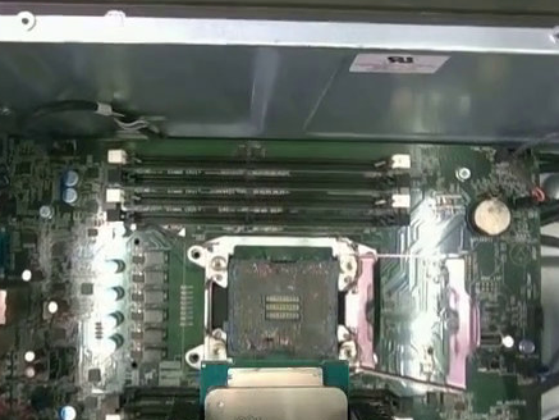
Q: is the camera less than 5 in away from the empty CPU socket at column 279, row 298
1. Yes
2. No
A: 2.
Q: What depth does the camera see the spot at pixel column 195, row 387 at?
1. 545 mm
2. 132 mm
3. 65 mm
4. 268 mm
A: 4.
